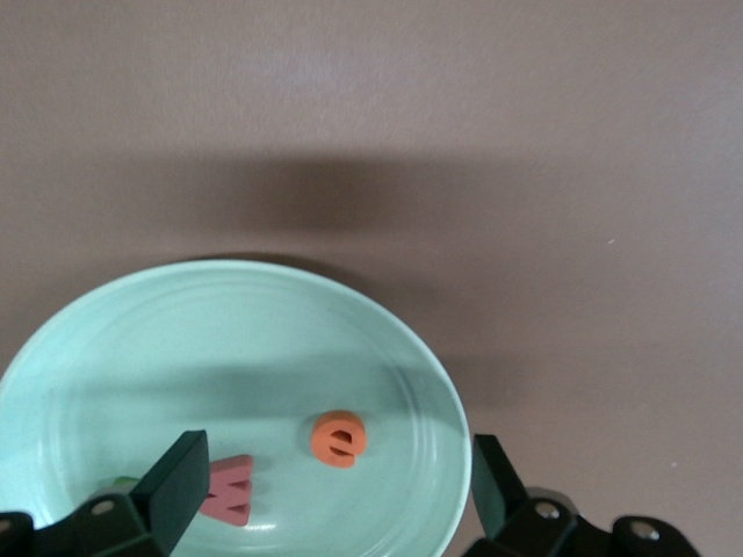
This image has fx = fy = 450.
The mint-green plate @ [238, 351], left or right of the fingertips, and how much in cm? Answer in a sentence.

It comes to 5 centimeters left.

What forward distance along the gripper's pointing direction separates the fingertips from the mint-green plate @ [238, 351] in cm? Tell me briefly.

Around 3 centimeters to go.

